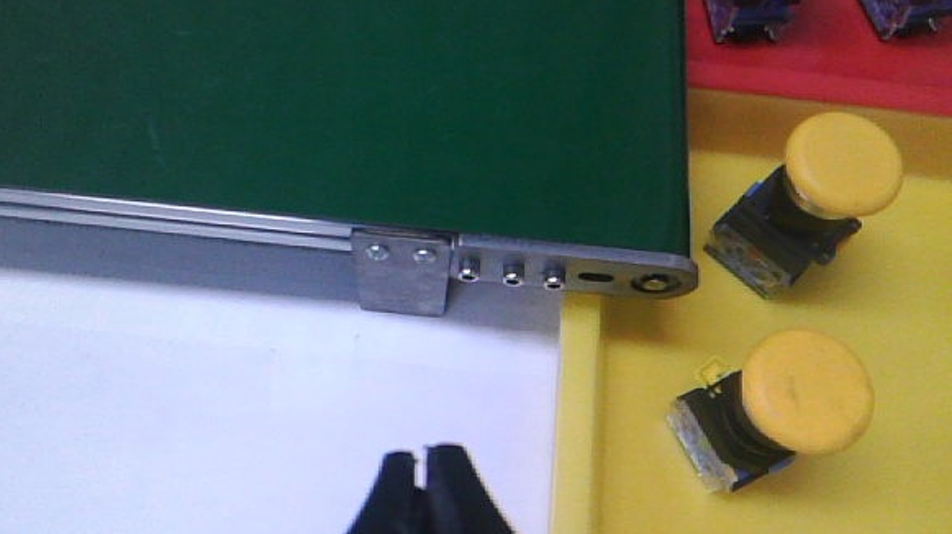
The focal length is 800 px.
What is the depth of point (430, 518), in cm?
9.2
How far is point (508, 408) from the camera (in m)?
0.311
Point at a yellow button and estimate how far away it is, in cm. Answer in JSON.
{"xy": [808, 397], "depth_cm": 23.7}
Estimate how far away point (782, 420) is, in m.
0.235
